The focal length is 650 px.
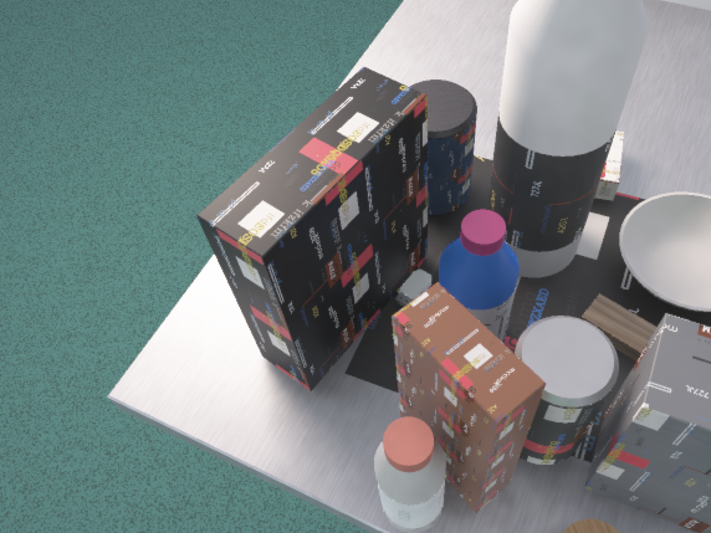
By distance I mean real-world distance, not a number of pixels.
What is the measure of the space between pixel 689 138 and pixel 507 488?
42.6 cm

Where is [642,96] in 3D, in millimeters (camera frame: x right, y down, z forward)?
(316, -188, 712)

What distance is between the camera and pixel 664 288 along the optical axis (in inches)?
22.22

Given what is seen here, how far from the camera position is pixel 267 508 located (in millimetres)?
1269

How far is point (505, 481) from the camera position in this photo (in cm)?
46.4

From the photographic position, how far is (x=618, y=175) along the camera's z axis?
0.614m

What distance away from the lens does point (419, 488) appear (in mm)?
391

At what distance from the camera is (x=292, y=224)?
39.9 centimetres

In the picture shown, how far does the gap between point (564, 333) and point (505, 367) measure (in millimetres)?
94

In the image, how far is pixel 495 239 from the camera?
1.415 ft

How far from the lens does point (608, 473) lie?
43.6 centimetres

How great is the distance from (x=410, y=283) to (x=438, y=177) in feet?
0.329

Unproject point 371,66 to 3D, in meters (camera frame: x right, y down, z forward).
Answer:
(0.019, -0.236, 0.781)

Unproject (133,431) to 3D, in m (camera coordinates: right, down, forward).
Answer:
(-0.473, 0.354, 1.393)

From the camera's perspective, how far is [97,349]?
152.0 centimetres
